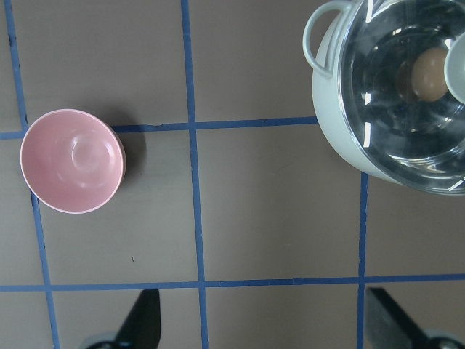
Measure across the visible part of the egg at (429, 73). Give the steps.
Actual size ≈ 5.9 cm
Endpoints: (429, 49), (430, 101)
Size in the image = √((430 − 429)² + (101 − 49)²) = 52 px
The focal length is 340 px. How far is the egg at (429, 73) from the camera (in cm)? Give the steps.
Depth = focal length × actual size / size in the image = 340 × 5.9 / 52 = 38.6 cm
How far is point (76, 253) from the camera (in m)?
0.510
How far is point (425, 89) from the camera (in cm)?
38.7
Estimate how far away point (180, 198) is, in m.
0.489
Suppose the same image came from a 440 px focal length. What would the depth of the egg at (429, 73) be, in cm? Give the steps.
Depth = focal length × actual size / size in the image = 440 × 5.9 / 52 = 49.9 cm
